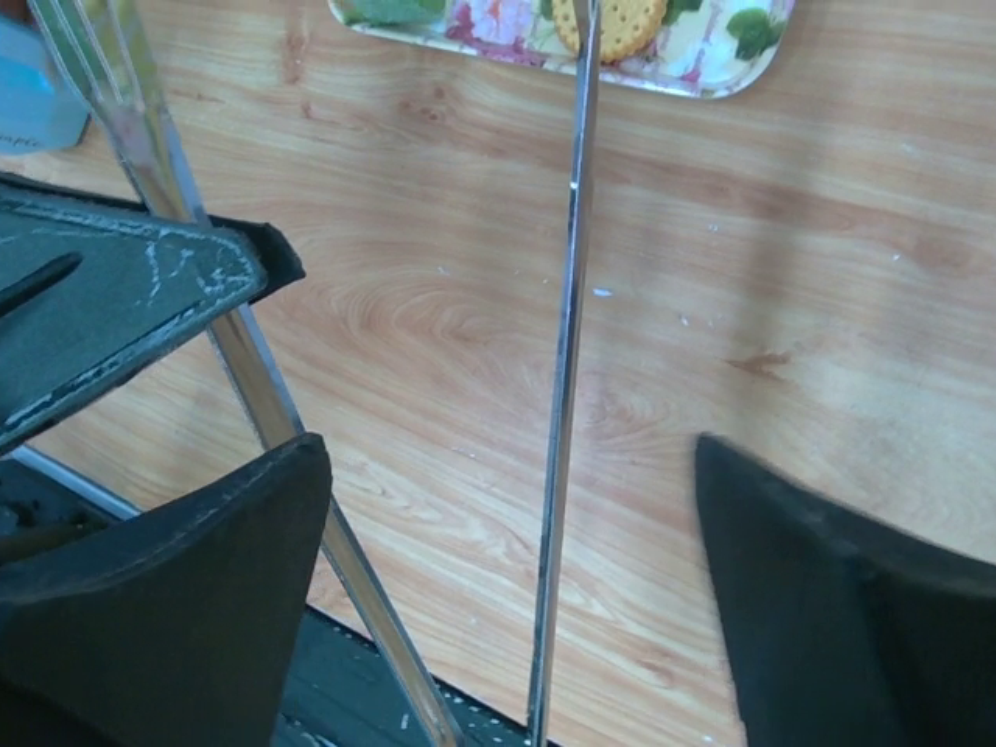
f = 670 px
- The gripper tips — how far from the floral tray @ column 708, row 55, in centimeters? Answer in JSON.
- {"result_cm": 20.8}
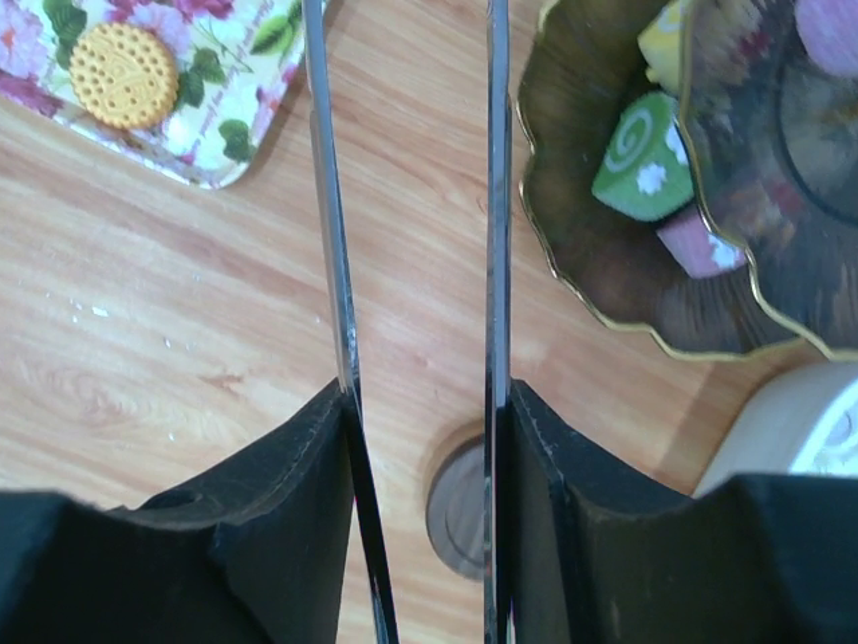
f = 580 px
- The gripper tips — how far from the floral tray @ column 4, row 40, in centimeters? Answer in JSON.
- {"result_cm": 28.0}
